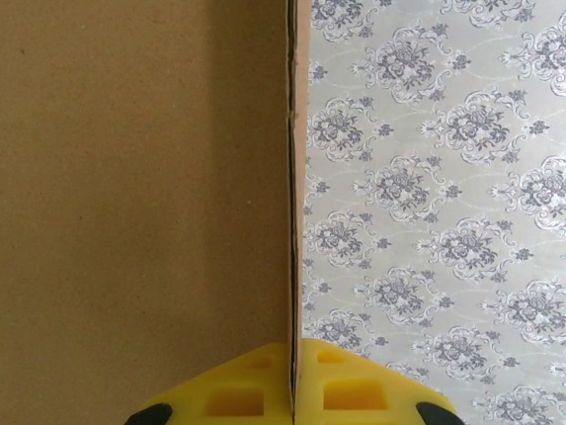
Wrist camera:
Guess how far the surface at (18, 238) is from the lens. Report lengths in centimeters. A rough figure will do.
13 centimeters
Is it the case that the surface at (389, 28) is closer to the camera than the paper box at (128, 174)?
no
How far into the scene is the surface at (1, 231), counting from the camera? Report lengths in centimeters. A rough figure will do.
13 centimeters
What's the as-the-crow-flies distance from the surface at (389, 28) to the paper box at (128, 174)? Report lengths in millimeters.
315 millimeters
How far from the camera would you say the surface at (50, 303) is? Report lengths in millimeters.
128 millimeters
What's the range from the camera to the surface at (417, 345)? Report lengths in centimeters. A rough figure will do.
42 centimeters
